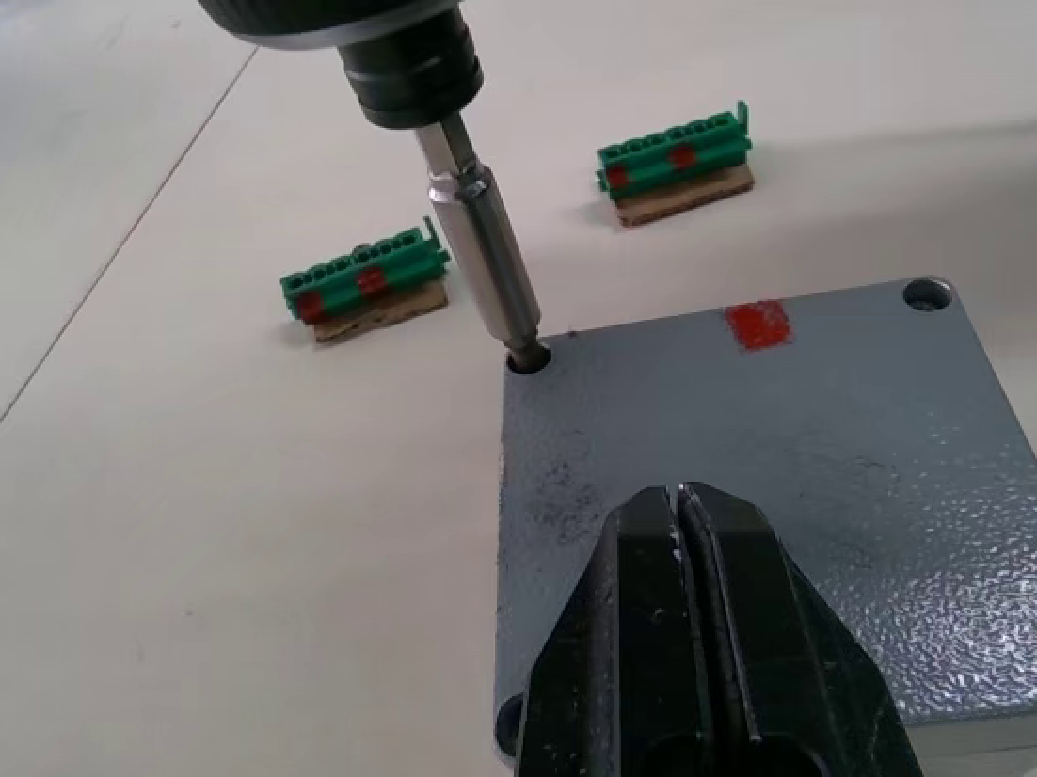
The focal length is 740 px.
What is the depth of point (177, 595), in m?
0.183
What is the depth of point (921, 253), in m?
0.207
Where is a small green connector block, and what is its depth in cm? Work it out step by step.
Position in the image: (704, 145)
Opposite edges: (599, 180), (745, 131)
Size in pixels = sqrt((745 - 599)^2 + (180 - 131)^2) = 154 px
Physical size ≈ 4.8 cm
Distance from the camera = focal length * physical size / size in pixels = 740 * 4.8 / 154 = 23.1 cm
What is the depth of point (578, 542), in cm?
10.5
